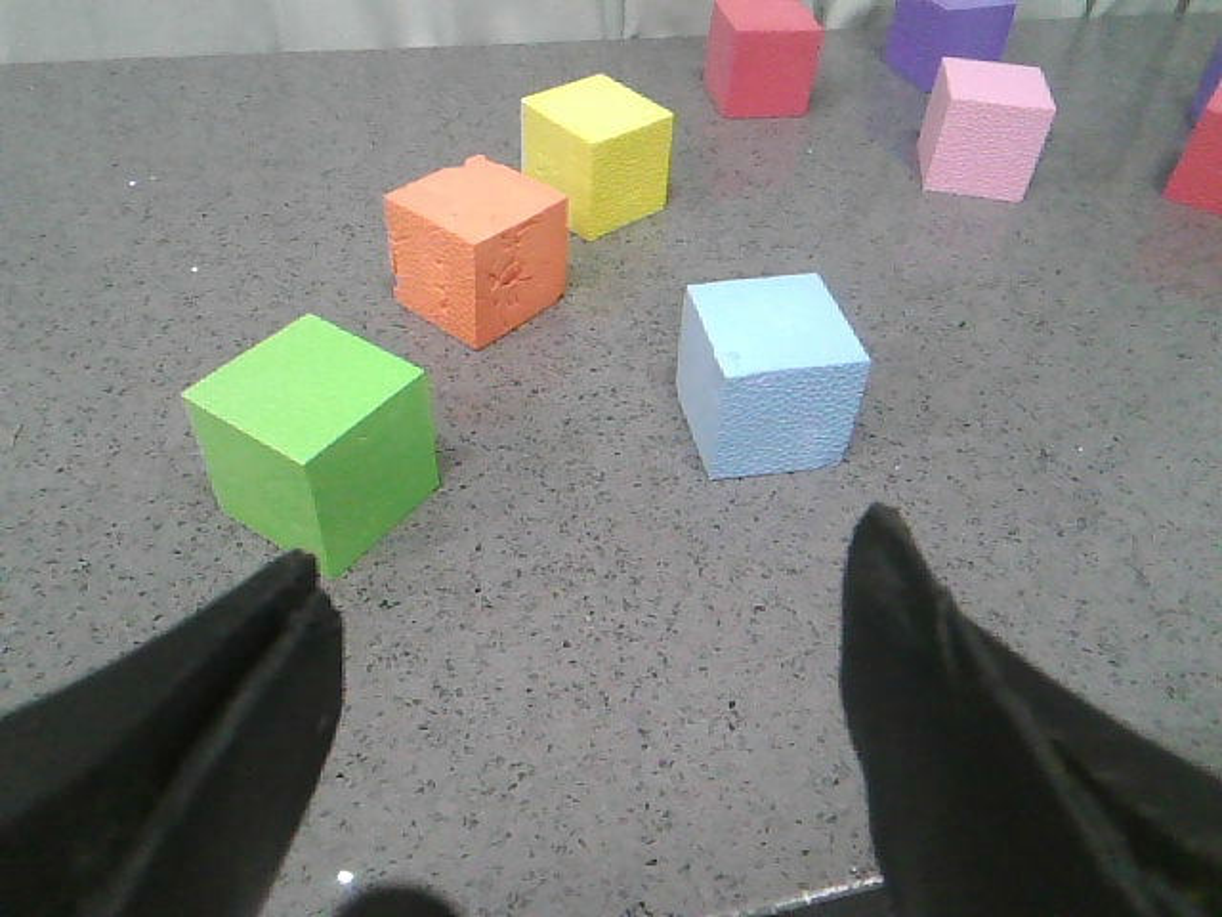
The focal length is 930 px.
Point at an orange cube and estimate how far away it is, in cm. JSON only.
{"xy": [478, 230], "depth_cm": 41.7}
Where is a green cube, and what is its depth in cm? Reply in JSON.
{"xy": [312, 425], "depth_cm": 32.0}
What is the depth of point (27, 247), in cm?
49.6
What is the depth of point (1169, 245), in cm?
54.8
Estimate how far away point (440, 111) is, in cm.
63.3
